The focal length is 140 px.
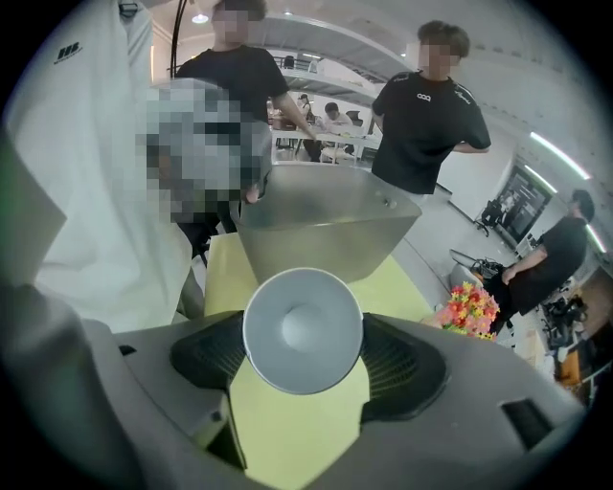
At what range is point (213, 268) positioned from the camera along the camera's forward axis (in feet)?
1.288

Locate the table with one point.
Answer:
(298,431)

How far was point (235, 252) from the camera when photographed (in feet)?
1.473

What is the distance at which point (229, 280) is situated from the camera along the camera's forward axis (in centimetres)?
37.6

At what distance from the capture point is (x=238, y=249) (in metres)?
0.459

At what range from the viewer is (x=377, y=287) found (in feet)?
1.388

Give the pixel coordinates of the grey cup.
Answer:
(302, 325)

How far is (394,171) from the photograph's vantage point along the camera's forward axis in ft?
2.233

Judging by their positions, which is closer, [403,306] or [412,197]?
[403,306]

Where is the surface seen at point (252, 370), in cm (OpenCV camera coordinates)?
(-11.5, 28.8, 24.3)

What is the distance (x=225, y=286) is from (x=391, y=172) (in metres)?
0.933

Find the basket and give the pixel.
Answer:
(326,224)

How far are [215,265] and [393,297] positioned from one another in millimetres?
567

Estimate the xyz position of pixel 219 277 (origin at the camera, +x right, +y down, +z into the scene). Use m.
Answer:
(-0.247, 0.108, 0.378)

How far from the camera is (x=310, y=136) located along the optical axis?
0.974m

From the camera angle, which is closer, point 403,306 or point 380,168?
point 403,306

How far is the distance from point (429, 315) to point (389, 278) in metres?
0.195

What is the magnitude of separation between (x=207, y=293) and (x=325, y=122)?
5.291ft

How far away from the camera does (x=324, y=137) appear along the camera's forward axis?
40.99 inches
